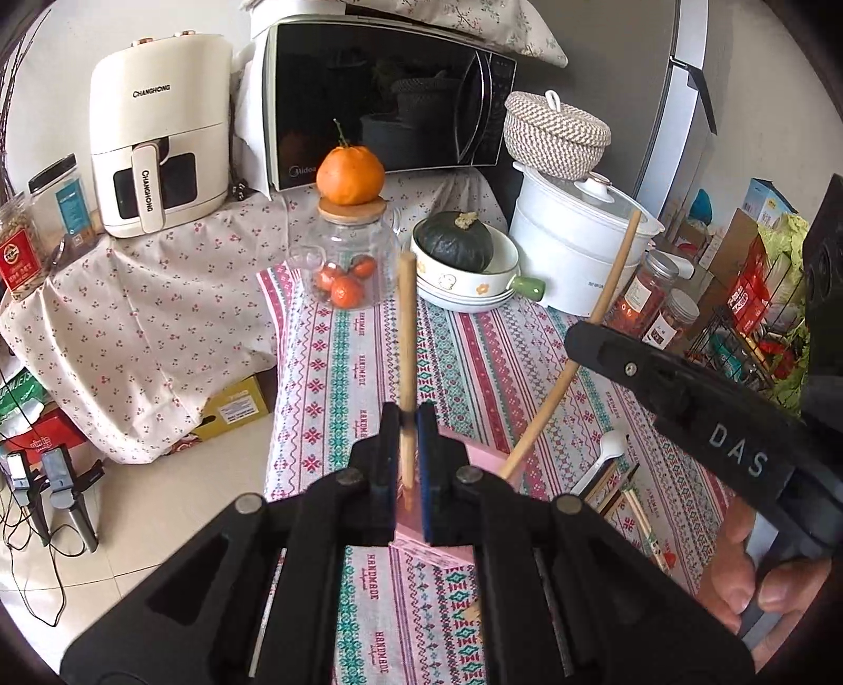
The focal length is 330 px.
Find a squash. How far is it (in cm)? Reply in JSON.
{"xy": [454, 238], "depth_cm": 37.8}
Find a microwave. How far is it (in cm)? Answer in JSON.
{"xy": [417, 94], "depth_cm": 40.2}
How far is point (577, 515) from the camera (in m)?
0.06
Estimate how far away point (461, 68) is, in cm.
39.8
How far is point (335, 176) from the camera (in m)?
0.32
